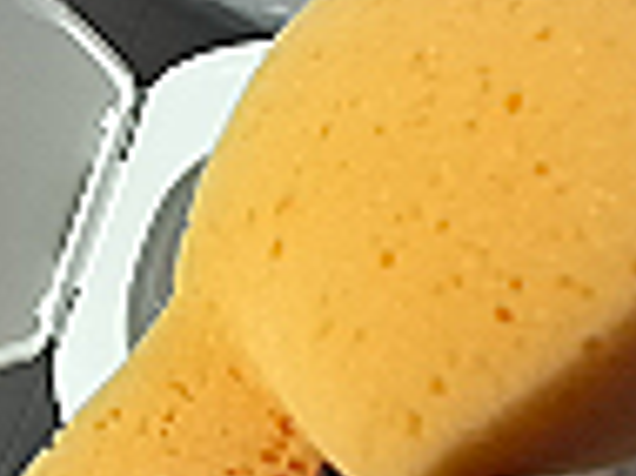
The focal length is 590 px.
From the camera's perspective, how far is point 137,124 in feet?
1.745

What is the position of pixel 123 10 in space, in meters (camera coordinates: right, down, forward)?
(-0.268, -0.315, 0.779)

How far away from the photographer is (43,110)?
0.495 metres

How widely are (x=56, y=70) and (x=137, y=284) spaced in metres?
0.201

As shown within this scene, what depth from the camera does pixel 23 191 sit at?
19.76 inches

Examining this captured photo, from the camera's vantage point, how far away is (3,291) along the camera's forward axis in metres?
0.511

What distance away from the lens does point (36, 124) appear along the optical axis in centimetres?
49.5

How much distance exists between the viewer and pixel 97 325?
1.658 feet

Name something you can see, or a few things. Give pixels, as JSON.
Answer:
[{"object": "sponge", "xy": [478, 204]}]

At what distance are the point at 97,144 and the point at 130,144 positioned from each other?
31 millimetres

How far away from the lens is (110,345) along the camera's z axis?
0.488 meters

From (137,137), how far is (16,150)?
105mm

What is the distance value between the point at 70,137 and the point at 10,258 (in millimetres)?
122

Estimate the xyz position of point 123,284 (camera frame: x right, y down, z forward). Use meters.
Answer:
(-0.169, 0.041, 0.496)

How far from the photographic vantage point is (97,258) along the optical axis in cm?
52.6
